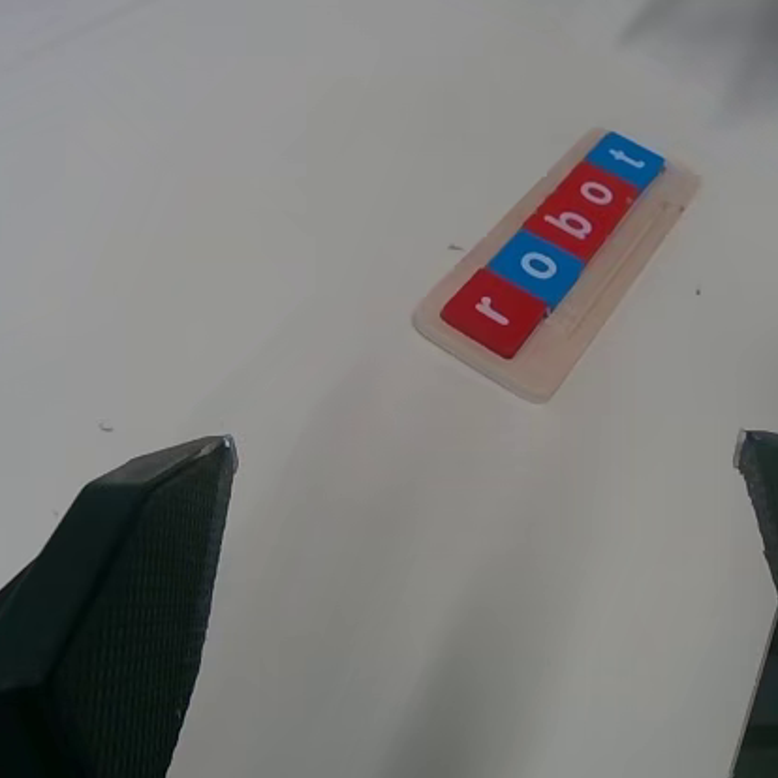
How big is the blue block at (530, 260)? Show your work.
Real size ≈ 3.1 cm
Edge pixels: (506, 244), (569, 288)
Size in pixels = √((569 - 506)² + (288 - 244)²) = 77 px
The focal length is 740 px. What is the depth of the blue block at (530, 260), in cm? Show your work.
Distance = focal length × real size / size in pixels = 740 × 3.1 / 77 = 29.8 cm
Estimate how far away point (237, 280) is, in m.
0.27
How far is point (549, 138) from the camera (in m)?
0.35
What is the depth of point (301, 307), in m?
0.27
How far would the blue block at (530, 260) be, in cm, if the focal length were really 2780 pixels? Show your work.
Distance = focal length × real size / size in pixels = 2780 × 3.1 / 77 = 111.9 cm
